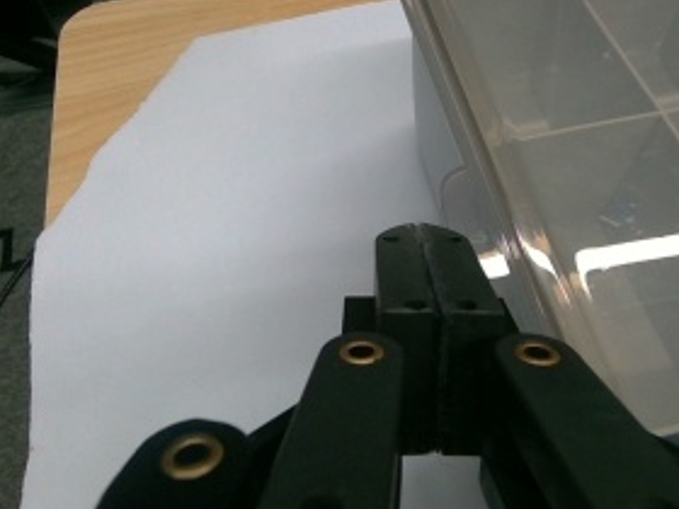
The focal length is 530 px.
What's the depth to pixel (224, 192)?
About 21.4 centimetres.
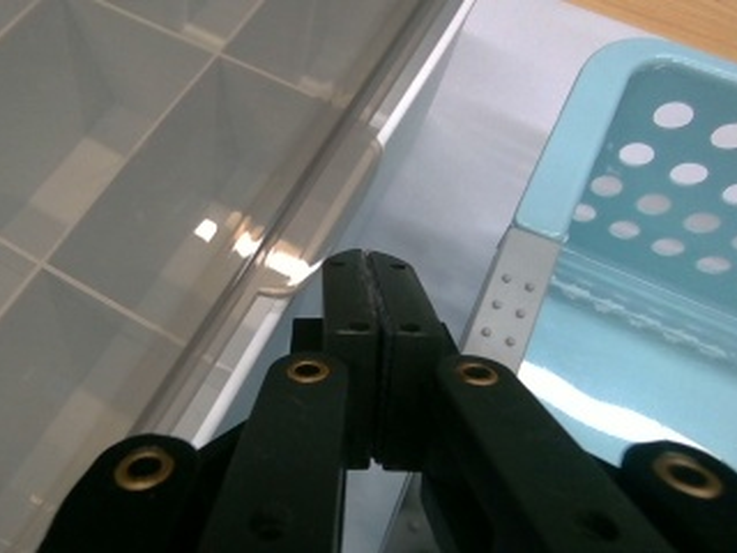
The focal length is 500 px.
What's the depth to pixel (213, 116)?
About 15.3 centimetres.
